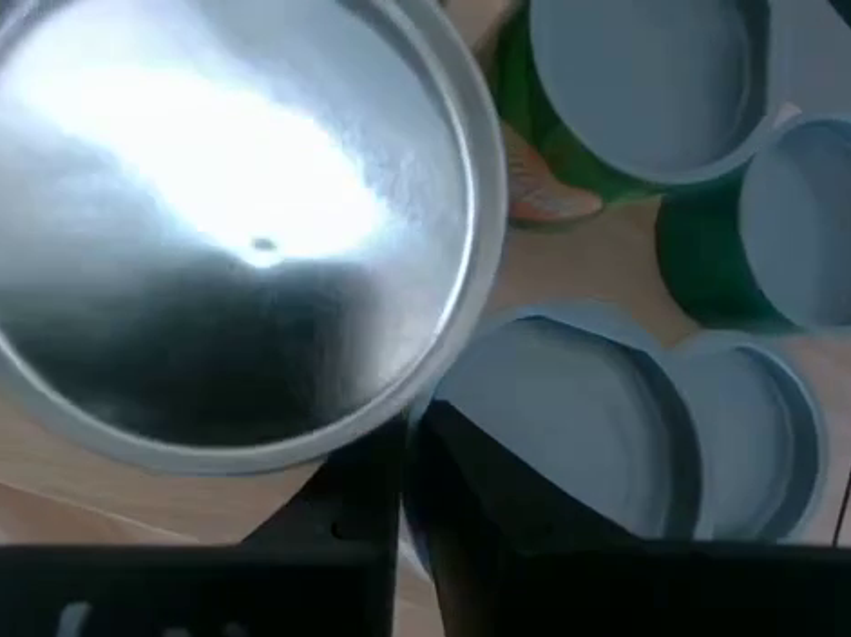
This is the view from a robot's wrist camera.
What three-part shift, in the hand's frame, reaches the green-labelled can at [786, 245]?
11.5 centimeters right, 1.9 centimeters up and 7.0 centimeters forward
